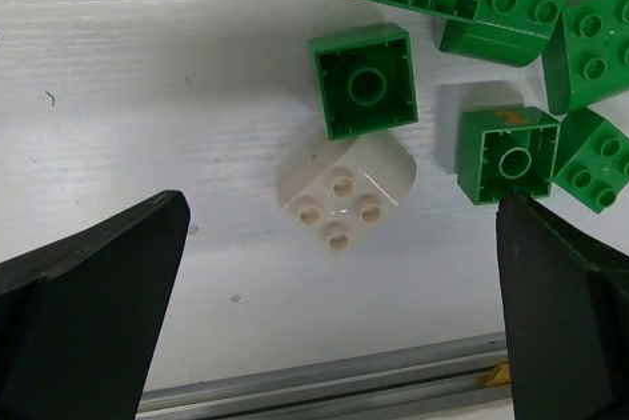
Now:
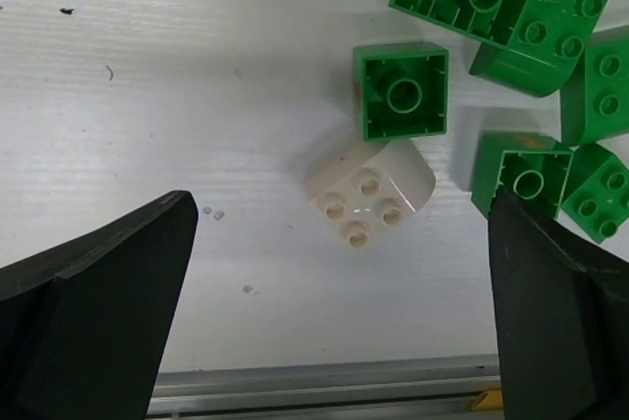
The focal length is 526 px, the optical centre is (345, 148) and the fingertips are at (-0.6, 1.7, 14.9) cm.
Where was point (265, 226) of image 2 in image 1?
[243, 234]
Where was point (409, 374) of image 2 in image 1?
[417, 360]
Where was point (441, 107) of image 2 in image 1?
[409, 94]
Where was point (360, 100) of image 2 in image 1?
[319, 97]
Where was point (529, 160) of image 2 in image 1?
[515, 136]
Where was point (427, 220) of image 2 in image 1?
[413, 208]
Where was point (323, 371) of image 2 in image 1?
[327, 367]
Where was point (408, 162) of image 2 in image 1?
[382, 153]
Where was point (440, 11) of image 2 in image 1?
out of view
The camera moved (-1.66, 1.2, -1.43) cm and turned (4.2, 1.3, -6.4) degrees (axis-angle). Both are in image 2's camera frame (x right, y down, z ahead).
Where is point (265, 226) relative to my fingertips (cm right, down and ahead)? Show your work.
In image 1: (243, 234)
Lens distortion: small
Without the rotation = (243, 234) rotated by (-4.2, -1.3, 6.4) degrees = (218, 262)
Shift in x = 218 - 265 = -47 px
Pixels from centre = 218 - 345 = -127 px
Depth = (focal length * move right - pixels from centre * move ahead) / shift = (526 * (-1.66) - (-127) * (-1.43)) / (-47) = (-873.16 - 181.61) / (-47) = -1054.77 / (-47) = 22.4 cm
Right of the camera = (x - centre x) * depth / focal length = (265 - 345) * 22.4 / 526 = -3.4 cm
Down from the camera = (y - centre y) * depth / focal length = (226 - 148) * 22.4 / 526 = 3.3 cm
Offset = (right, down, depth) - fingertips = (-3.4, 3.3, 22.4) - (-0.6, 1.7, 14.9) = (-2.8, 1.6, 7.5) cm
Between the fingers? no
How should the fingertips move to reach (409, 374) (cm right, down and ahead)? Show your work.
In image 1: (417, 360)
Lens distortion: small
Without the rotation = (417, 360) rotated by (-4.2, -1.3, 6.4) degrees = (380, 412)
Shift in y = 412 - 374 = 38 px
Pixels from centre = 412 - 148 = 264 px
Depth = (focal length * move down - pixels from centre * move ahead) / shift = (526 * 1.2 - 264 * (-1.43)) / 38 = (631.2 - (-377.52)) / 38 = 1008.72 / 38 = 26.5 cm
Right of the camera = (x - centre x) * depth / focal length = (409 - 345) * 26.5 / 526 = 3.2 cm
Down from the camera = (y - centre y) * depth / focal length = (374 - 148) * 26.5 / 526 = 11.4 cm
Offset = (right, down, depth) - fingertips = (3.2, 11.4, 26.5) - (-0.6, 1.7, 14.9) = (3.8, 9.7, 11.6) cm
Between the fingers? no
